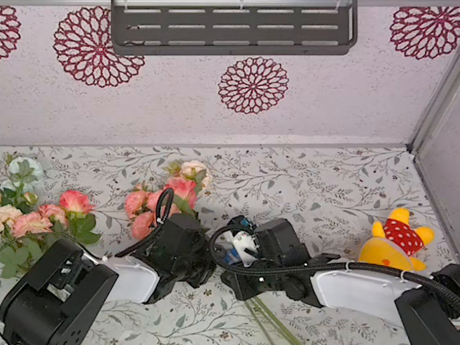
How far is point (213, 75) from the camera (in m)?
1.124
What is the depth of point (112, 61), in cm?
109.1
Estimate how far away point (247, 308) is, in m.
0.912
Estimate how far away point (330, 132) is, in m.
1.270
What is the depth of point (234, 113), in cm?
121.5
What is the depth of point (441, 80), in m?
1.123
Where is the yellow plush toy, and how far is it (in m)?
(395, 243), 0.971 m
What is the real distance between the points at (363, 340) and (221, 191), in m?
0.452
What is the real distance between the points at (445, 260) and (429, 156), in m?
0.348
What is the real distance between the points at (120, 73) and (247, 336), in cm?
65.3
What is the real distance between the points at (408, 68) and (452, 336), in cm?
80.7
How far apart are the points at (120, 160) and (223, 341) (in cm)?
53.2
